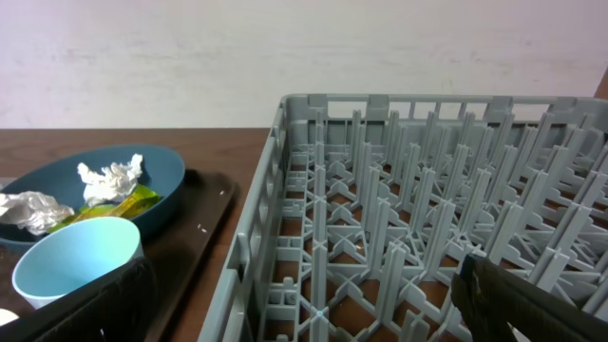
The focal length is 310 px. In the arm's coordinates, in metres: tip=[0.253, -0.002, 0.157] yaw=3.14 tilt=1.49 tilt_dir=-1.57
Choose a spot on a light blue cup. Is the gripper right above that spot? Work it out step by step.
Light blue cup: pixel (66, 256)
Spot straight below the gripper: below the image
Error right in the image ≈ -0.185 m
Error up in the image ≈ 0.106 m
Image right, in the arm's axes = (cos(yaw), sin(yaw)) = (cos(3.14), sin(3.14)) = (-1.000, 0.002)
Image up, in the arm's axes = (-sin(yaw), cos(yaw)) = (-0.002, -1.000)
Move = error right × image right + error up × image up = -0.185 × (-1.000, 0.002) + 0.106 × (-0.002, -1.000) = (0.185, -0.106) m
Goal = tip + move = (0.253, -0.002) + (0.185, -0.106) = (0.438, -0.108) m
Distance to move = √(0.185² + (-0.106)²) = 0.213 m
Lined up (within 0.02 m)? 0.213 ≥ 0.02, so no
